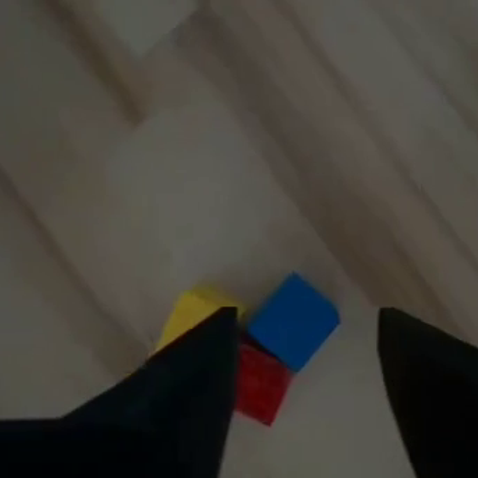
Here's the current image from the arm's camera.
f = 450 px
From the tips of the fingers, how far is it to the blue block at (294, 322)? around 8.6cm
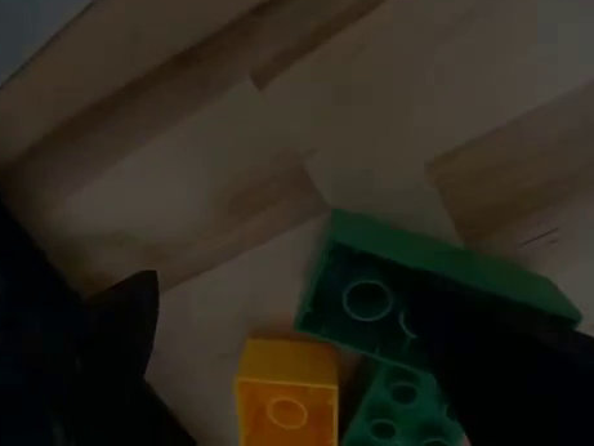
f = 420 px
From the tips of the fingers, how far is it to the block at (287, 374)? around 3.5cm
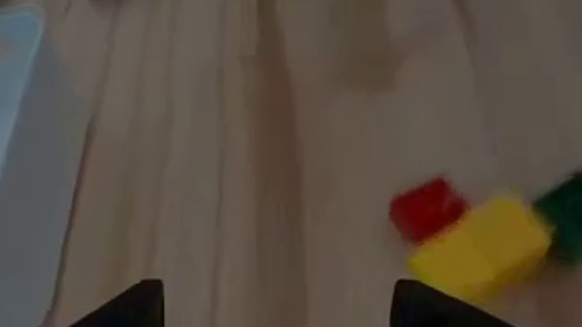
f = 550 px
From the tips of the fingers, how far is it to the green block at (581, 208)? around 21.5cm
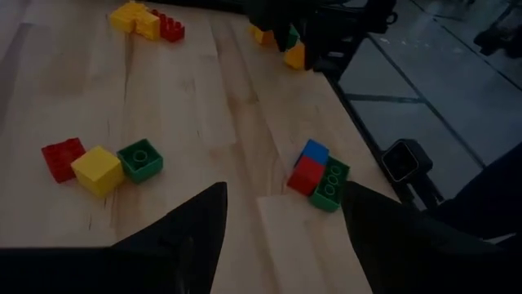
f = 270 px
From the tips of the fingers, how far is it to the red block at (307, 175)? around 19.2cm
